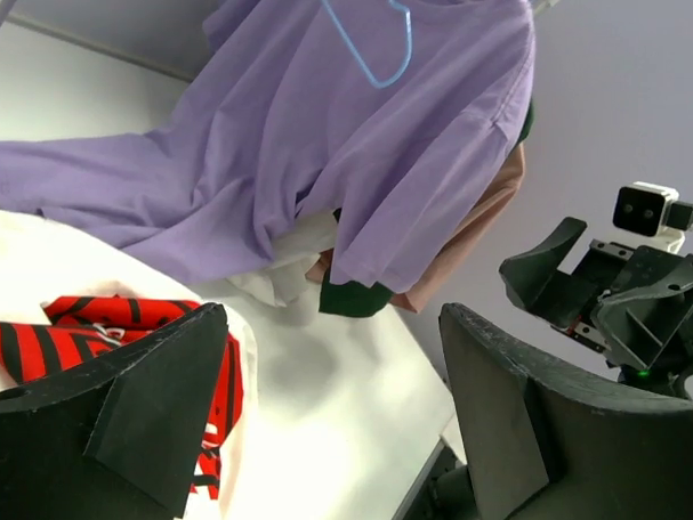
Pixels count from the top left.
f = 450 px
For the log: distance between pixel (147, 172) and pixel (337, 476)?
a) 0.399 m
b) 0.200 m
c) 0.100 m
a
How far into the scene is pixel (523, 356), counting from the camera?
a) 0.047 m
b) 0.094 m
b
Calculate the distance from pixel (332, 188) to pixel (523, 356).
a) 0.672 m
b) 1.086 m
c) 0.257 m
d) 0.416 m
d
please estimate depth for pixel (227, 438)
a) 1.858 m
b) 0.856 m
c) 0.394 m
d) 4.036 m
c
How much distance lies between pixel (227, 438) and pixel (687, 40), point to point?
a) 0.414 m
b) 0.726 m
b
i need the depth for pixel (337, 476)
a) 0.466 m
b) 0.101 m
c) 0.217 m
a
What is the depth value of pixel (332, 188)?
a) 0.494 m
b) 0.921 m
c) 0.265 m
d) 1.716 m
a
